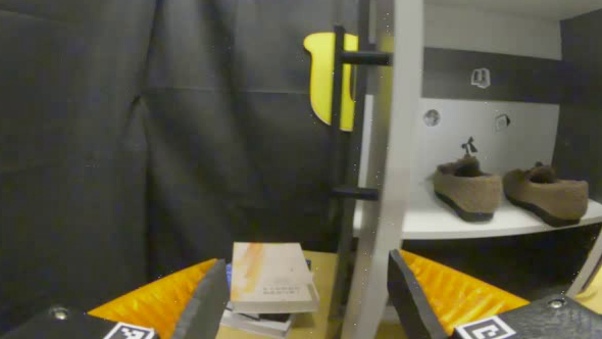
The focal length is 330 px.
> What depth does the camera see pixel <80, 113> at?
Seen from the camera, pixel <80, 113> lies at a depth of 26.3 inches.
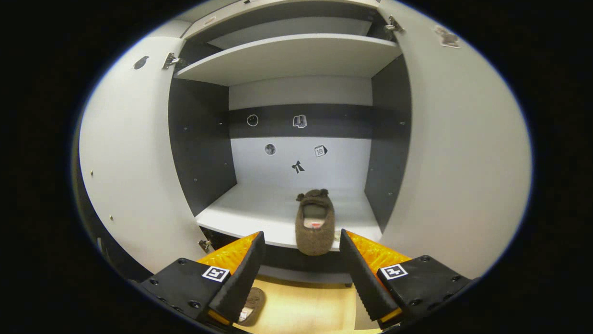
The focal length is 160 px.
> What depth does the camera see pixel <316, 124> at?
Seen from the camera, pixel <316, 124> lies at a depth of 18.0 inches.
